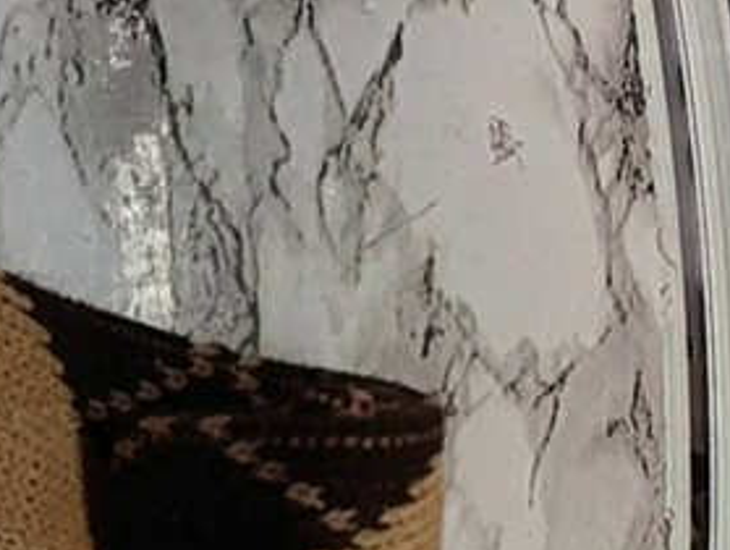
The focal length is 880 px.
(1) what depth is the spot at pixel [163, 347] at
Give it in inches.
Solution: The spot at pixel [163, 347] sits about 3.4 inches away.
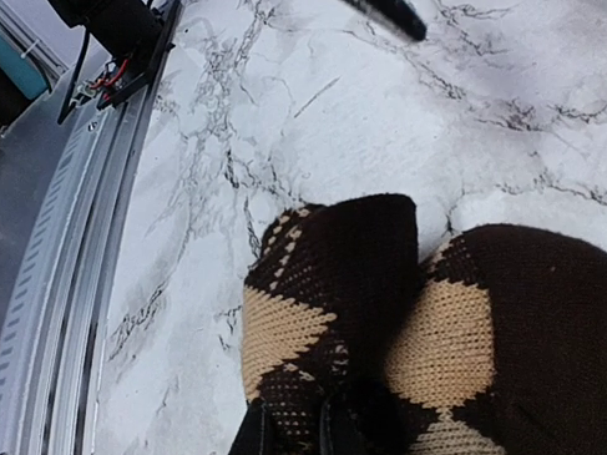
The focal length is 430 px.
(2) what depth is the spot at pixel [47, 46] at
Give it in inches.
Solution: The spot at pixel [47, 46] sits about 22.7 inches away.
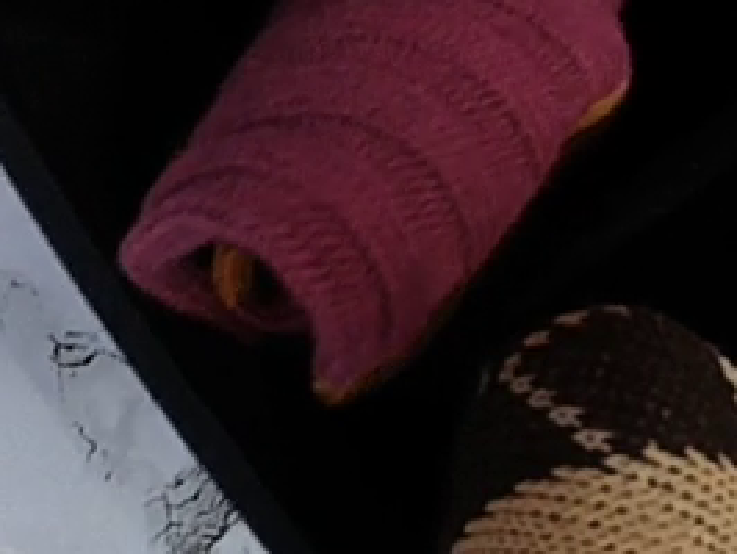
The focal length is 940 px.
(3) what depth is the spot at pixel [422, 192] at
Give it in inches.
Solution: The spot at pixel [422, 192] sits about 3.5 inches away.
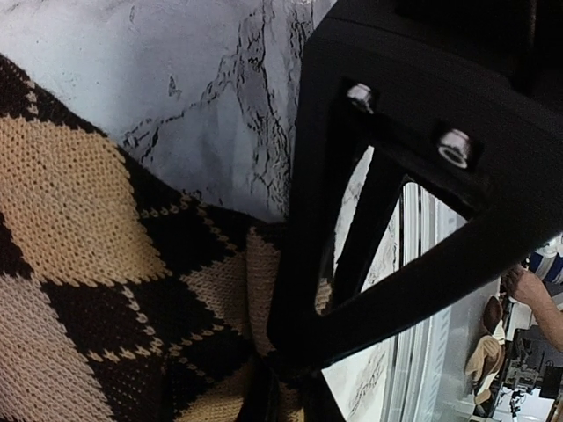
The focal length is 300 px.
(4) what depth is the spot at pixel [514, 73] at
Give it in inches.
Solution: The spot at pixel [514, 73] sits about 1.3 inches away.
